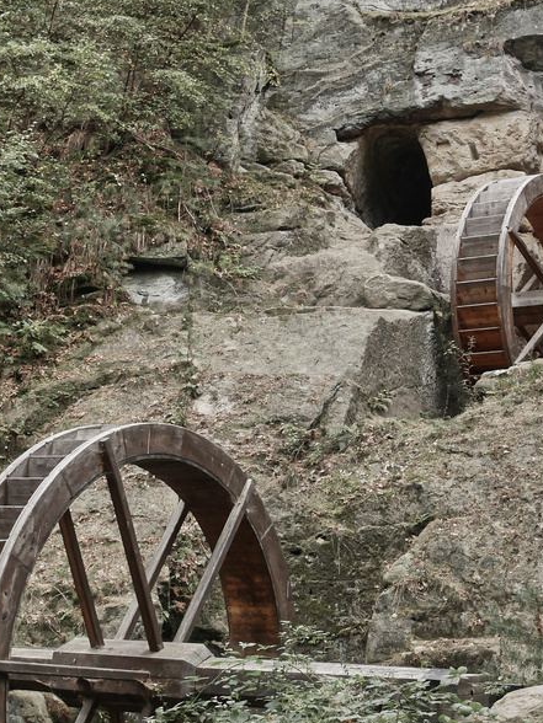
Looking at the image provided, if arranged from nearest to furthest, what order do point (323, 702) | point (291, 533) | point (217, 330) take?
point (323, 702), point (291, 533), point (217, 330)

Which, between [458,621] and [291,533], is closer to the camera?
[458,621]

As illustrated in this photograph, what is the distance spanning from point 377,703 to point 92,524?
4.85 m

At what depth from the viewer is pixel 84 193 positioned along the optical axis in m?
13.4

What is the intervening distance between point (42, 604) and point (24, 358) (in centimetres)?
377

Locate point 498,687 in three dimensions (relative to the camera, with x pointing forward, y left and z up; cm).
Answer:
(661, -147, -213)

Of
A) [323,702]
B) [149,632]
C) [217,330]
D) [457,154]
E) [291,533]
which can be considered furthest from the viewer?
[457,154]

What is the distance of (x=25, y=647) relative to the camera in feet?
26.1

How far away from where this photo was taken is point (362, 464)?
412 inches

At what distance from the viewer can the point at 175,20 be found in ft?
49.6

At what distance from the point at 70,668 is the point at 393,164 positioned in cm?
1341

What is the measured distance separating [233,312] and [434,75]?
247 inches

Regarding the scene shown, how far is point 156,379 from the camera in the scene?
39.1ft

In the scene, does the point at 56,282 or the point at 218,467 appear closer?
the point at 218,467

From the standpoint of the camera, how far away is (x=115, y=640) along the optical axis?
302 inches

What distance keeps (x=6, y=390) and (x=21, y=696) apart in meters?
4.42

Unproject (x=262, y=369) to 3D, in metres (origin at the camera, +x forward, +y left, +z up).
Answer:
(12.12, 0.10, -0.10)

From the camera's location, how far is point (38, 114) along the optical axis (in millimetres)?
13977

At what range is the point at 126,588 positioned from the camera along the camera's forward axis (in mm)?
9107

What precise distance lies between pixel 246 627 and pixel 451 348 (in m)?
5.63

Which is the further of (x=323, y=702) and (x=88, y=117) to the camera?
(x=88, y=117)

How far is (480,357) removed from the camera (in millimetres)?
12780

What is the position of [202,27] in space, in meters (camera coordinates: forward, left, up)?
(15.45, 1.00, 4.88)
